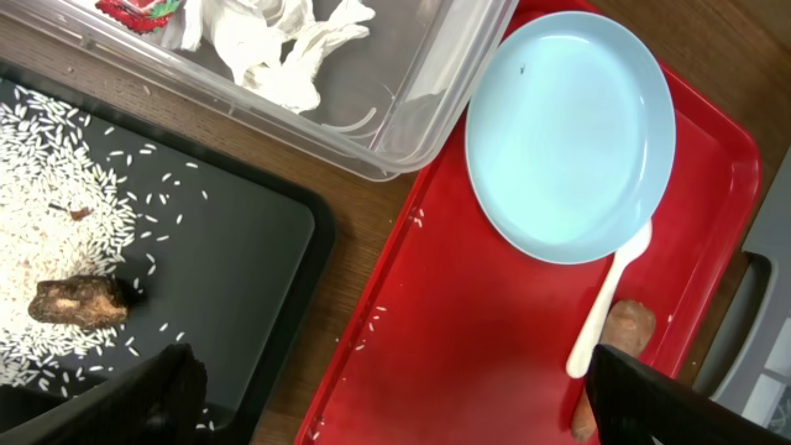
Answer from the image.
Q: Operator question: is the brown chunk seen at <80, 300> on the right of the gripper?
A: no
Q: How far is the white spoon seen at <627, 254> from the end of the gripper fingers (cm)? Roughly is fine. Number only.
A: 31
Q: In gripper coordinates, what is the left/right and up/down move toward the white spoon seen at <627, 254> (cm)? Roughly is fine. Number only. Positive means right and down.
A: [20, 10]
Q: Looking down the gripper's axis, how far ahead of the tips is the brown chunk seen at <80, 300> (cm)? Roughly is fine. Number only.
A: 11
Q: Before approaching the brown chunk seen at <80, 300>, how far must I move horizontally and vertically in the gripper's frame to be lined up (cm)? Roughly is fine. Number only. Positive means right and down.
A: [-17, 6]
